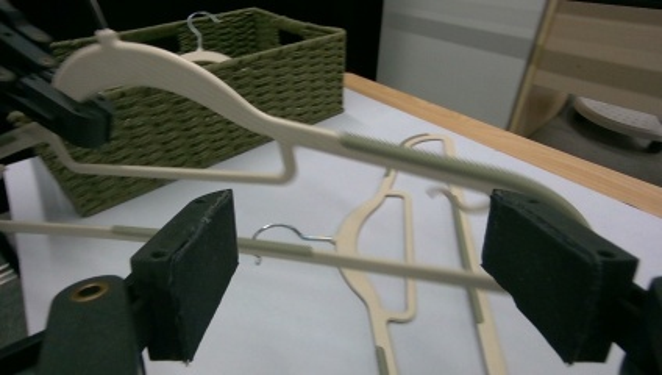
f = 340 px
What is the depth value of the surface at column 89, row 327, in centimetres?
5.2
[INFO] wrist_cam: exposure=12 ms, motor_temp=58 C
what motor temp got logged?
58 C
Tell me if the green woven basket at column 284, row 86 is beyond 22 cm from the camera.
Yep
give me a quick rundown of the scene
Beige clothes hangers are lying on a white surface with a wooden edge, and another is held up across the view. A green woven basket sits at the back left with a hanger in it. Dark gripper parts show at the left and right edges.
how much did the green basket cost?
Can't tell the price from a photo.
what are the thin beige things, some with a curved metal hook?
clothes hangers
